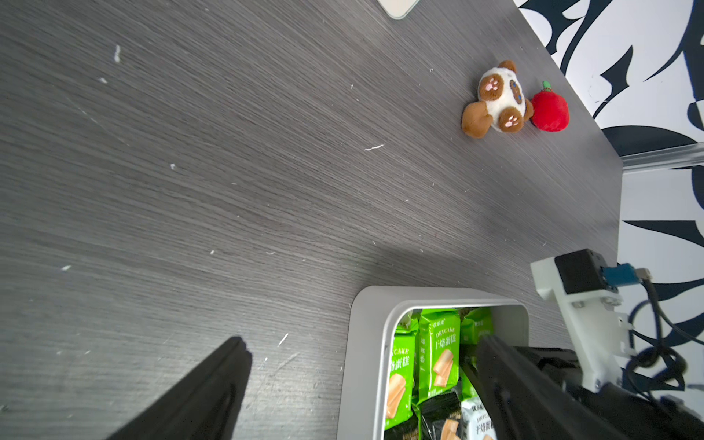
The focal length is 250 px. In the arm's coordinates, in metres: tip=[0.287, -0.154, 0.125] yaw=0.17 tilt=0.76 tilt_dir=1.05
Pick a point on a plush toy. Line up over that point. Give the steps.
Plush toy: at (497, 101)
Going straight down, the gripper lands at: (280, 296)
Offset right in the picture ≈ 0.246 m
Offset up in the picture ≈ 0.195 m
Picture right, in the arm's axes = (cos(yaw), sin(yaw)) = (cos(0.17), sin(0.17)) = (0.986, 0.169)
Picture up, in the arm's axes = (-sin(yaw), cos(yaw)) = (-0.169, 0.986)
Move = offset right * picture right + offset up * picture up = 0.246 * (0.986, 0.169) + 0.195 * (-0.169, 0.986) = (0.210, 0.234) m
New position = tip + move = (0.287, -0.154) + (0.210, 0.234) = (0.497, 0.080) m
Length of the move = sqrt(0.210^2 + 0.234^2) = 0.314 m
Already lined up (within 0.02 m)? 0.314 >= 0.02, so no
